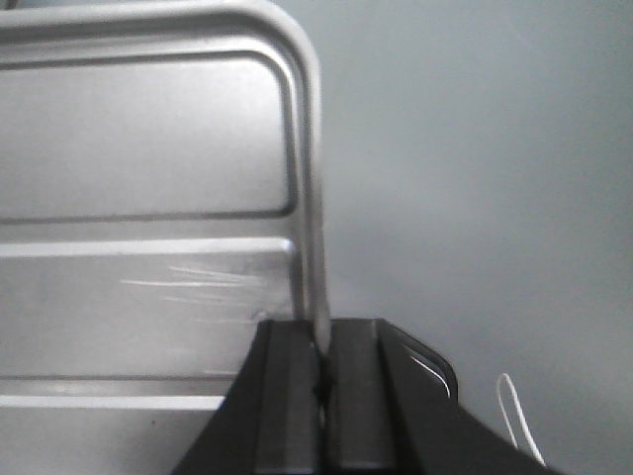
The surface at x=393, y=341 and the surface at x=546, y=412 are 1.063m apart.
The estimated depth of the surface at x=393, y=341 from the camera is 0.102m.
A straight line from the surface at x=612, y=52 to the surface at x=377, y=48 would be 0.437m long.
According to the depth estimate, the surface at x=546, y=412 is 0.995m from the camera.
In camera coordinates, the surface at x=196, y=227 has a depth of 0.124m.
